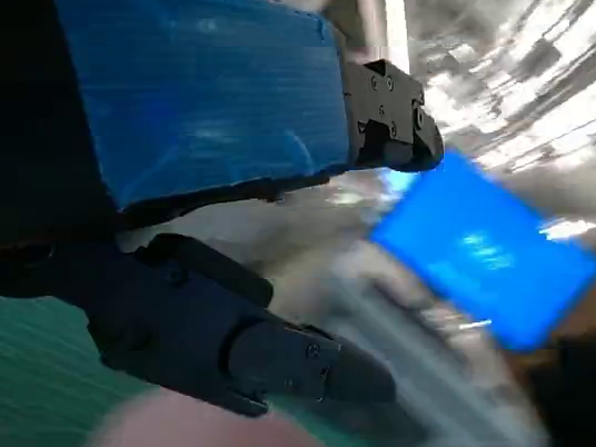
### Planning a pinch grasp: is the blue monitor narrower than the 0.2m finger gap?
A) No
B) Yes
A

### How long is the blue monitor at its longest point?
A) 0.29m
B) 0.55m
B

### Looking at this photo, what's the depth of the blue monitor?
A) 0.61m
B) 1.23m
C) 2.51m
B

